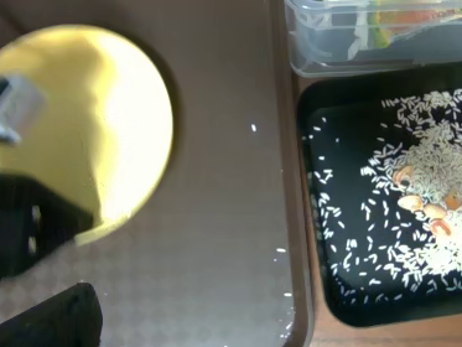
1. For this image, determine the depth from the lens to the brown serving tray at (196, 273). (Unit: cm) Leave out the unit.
32.6
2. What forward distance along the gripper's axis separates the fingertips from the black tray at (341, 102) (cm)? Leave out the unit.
26.8
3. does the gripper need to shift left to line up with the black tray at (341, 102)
no
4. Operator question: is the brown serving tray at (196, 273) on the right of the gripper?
no
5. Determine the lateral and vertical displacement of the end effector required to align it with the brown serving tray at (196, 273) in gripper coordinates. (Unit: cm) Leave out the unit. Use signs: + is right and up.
-7.7, -14.0
